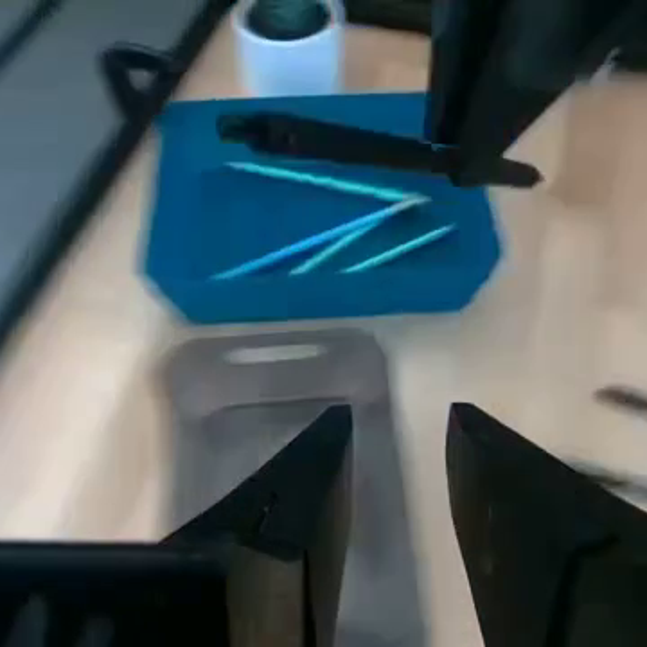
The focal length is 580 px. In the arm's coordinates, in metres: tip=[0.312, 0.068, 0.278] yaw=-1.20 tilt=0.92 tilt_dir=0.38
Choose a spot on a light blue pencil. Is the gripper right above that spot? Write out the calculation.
Light blue pencil: at (390, 254)
Where the gripper would land: (373, 617)
Gap right in the picture: about 0.019 m
Gap up in the picture: about 0.269 m
Picture right, in the arm's axes = (cos(yaw), sin(yaw)) = (cos(-1.20), sin(-1.20)) = (0.362, -0.932)
Picture up, in the arm's axes = (-sin(yaw), cos(yaw)) = (0.932, 0.362)
Move = gap right * picture right + gap up * picture up = 0.019 * (0.362, -0.932) + 0.269 * (0.932, 0.362) = (0.258, 0.080) m
Target = tip + move = (0.312, 0.068) + (0.258, 0.080) = (0.570, 0.148) m
Distance to move = sqrt(0.258^2 + 0.080^2) = 0.270 m
Lined up (within 0.02 m)? 0.270 >= 0.02, so no
